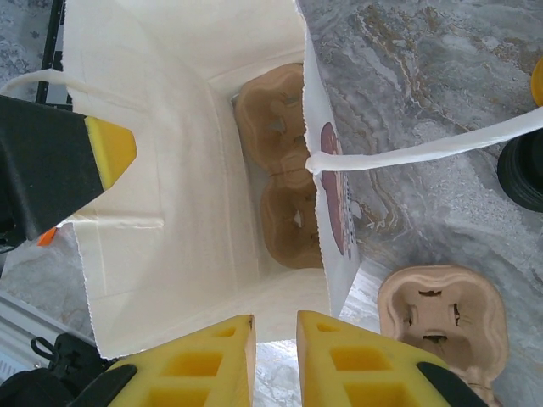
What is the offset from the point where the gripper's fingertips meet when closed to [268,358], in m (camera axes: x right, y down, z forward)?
(-0.006, 0.156, 0.315)

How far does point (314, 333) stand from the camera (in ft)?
0.250

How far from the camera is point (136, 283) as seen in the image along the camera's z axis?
18.4 centimetres

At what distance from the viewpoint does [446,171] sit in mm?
363

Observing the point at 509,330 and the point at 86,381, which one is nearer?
the point at 509,330

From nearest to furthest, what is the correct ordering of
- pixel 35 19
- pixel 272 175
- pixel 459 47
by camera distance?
pixel 272 175 → pixel 459 47 → pixel 35 19

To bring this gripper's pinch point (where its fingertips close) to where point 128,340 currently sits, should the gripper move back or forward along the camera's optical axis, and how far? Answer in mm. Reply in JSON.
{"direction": "forward", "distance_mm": 75}

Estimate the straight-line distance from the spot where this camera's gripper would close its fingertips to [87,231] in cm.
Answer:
12.0

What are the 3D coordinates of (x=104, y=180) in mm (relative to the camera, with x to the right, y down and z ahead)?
(-80, -11, 156)

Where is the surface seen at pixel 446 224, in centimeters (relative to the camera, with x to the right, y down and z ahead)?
(19.0, 2.2, 36.0)

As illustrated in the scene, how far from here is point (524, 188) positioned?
0.302 metres

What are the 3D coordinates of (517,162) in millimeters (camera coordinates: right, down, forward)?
(224, -38, 299)

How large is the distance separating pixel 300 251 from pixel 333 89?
21.0cm

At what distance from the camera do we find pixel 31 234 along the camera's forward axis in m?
0.139

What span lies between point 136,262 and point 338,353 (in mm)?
148

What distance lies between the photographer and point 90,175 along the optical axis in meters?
0.152

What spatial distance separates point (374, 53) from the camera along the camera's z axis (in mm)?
395

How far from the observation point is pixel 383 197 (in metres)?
0.381

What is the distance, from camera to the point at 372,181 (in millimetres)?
386

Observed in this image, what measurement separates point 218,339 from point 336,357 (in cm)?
2.6

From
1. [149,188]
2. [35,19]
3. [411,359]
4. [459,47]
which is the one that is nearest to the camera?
[411,359]

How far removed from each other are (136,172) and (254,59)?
156 mm

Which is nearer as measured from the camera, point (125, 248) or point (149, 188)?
point (125, 248)

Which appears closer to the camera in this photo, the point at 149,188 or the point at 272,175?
the point at 149,188

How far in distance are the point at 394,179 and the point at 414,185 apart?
22 millimetres

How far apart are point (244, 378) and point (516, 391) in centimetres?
39.4

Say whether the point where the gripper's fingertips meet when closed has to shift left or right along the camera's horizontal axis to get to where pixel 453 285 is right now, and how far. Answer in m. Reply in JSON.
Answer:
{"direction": "right", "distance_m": 0.173}
